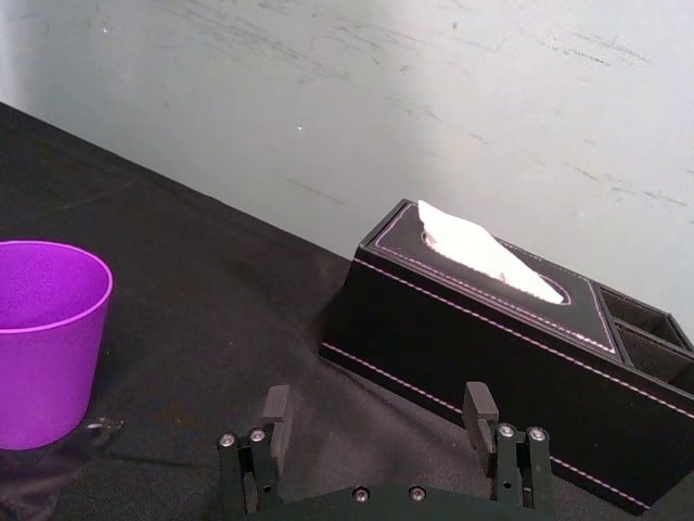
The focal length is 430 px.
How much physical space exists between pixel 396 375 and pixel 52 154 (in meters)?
0.423

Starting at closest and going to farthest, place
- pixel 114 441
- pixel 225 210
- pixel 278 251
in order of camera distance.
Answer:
1. pixel 114 441
2. pixel 278 251
3. pixel 225 210

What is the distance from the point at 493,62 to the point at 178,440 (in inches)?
22.25

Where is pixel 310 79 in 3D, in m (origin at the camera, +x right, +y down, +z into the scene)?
(-0.062, -0.286, 0.648)

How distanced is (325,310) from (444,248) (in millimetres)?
117

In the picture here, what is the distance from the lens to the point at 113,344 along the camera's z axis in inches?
10.32

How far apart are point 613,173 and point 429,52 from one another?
0.961ft

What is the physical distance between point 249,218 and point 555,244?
1.437 ft

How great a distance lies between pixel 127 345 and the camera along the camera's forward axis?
0.868ft

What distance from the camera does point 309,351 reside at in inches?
12.25

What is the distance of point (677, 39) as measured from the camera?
48.8 centimetres

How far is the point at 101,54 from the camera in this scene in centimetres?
75.4

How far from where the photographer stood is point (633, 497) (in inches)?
10.54

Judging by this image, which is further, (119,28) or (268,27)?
(119,28)

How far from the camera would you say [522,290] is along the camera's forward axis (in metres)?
0.286

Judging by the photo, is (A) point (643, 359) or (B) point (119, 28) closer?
(A) point (643, 359)

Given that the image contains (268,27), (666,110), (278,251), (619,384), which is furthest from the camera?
(268,27)

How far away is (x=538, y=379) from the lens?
26.0 cm

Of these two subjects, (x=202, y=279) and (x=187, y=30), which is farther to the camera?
(x=187, y=30)

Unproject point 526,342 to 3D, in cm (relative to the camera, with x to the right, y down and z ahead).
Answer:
(10.4, 4.5, 25.3)

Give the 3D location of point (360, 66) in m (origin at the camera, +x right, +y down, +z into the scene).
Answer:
(0.013, -0.291, 0.616)

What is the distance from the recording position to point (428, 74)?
1.936ft

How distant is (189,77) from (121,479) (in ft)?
2.245
